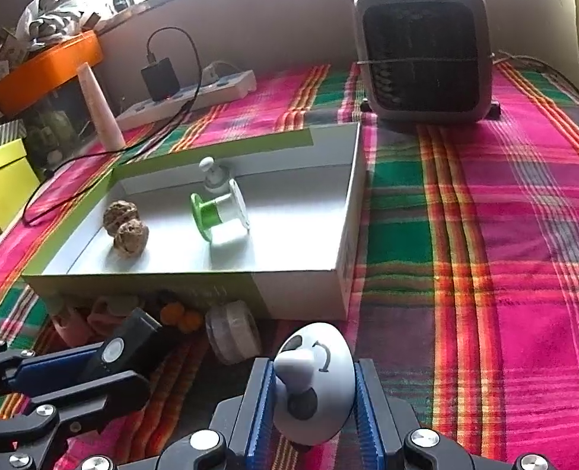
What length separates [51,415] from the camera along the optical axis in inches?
3.71

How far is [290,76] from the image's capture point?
544 millimetres

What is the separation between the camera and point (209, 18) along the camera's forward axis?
58.7cm

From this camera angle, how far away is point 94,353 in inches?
5.75

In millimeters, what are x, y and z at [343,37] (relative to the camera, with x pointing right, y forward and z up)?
(88, 562, 346)

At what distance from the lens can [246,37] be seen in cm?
59.8

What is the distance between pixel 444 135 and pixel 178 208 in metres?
0.23

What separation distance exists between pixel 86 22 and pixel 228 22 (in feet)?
0.96

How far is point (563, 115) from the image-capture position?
0.28 m

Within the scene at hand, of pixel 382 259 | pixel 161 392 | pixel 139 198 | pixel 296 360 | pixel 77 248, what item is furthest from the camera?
pixel 139 198

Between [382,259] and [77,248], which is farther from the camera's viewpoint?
[77,248]

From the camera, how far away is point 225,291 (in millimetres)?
171

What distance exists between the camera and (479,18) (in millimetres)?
226

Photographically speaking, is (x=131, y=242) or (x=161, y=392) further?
(x=131, y=242)

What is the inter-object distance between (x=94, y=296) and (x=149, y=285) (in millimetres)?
57

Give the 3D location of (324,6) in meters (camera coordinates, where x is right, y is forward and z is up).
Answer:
(0.054, 0.538, 0.395)

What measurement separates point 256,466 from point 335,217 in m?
0.17

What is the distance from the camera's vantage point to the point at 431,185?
0.771ft

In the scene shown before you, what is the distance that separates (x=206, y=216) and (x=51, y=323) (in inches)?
5.89

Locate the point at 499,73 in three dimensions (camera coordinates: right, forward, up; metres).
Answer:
(0.280, 0.407, 0.231)

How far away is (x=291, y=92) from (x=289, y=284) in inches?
15.04

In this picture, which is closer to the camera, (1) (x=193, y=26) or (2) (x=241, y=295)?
(2) (x=241, y=295)

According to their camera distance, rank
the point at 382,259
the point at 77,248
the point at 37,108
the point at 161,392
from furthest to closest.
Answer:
the point at 37,108
the point at 77,248
the point at 382,259
the point at 161,392
